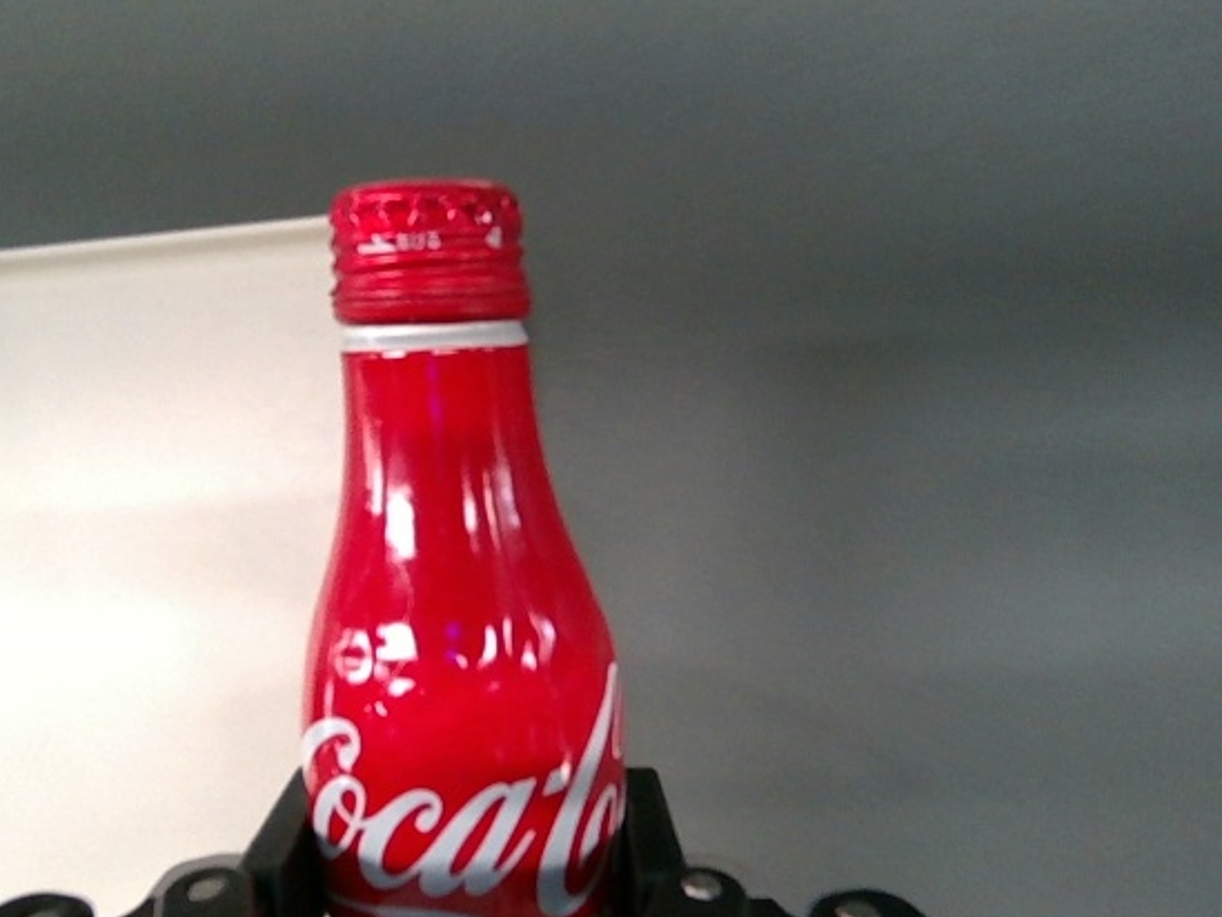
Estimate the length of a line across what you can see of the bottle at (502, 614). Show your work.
True size ≈ 4.2 cm
Edges: (317, 614), (602, 614)
Size in pixels = 602 - 317 = 285 px
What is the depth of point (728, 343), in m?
0.270
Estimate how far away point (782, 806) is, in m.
0.287
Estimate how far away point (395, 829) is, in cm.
11.7
